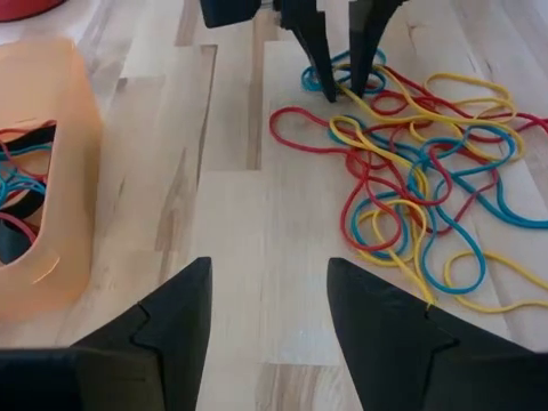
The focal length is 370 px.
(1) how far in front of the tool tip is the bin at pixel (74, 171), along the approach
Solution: Around 12.1 centimetres forward.
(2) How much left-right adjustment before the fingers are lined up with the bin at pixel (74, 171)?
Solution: Roughly 10.9 centimetres to the left.
